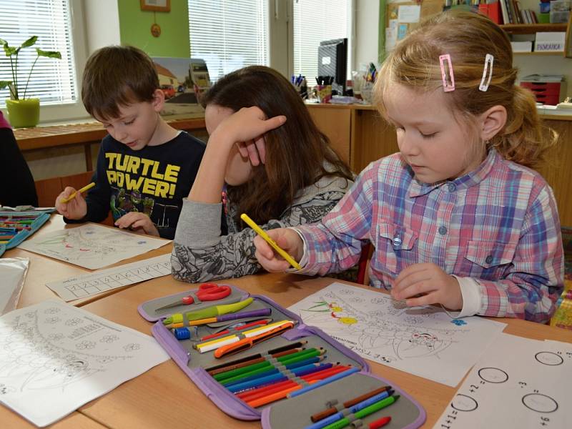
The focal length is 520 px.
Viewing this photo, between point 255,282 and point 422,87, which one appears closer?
point 422,87

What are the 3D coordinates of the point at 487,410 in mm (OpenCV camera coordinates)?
(224, 217, 583)

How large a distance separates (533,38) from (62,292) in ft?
17.6

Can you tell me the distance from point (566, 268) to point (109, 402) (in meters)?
2.92

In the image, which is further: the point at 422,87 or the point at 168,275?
the point at 168,275

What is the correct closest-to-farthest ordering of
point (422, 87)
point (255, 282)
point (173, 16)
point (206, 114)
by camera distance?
point (422, 87) → point (255, 282) → point (206, 114) → point (173, 16)

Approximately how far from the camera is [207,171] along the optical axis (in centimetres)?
106

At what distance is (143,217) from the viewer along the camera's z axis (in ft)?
4.61

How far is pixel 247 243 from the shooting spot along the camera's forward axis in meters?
1.06

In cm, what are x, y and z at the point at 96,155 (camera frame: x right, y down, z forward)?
(-91, -28, 252)

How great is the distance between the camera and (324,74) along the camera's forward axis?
405cm

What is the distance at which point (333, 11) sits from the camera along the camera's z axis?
5066 millimetres

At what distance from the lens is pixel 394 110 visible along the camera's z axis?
2.86 ft

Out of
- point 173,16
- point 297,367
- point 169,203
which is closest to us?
point 297,367

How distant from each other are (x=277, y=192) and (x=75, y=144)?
154 cm

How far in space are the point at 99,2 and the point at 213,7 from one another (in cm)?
99

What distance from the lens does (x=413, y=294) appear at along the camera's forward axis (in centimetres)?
82

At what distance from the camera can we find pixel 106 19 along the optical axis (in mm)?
2736

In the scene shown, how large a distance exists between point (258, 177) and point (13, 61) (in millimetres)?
1847

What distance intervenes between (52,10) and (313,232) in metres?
2.26

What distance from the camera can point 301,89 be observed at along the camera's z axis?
379cm

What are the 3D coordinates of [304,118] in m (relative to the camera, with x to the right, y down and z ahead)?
(0.04, -0.23, 1.24)

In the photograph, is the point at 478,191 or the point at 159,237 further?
the point at 159,237
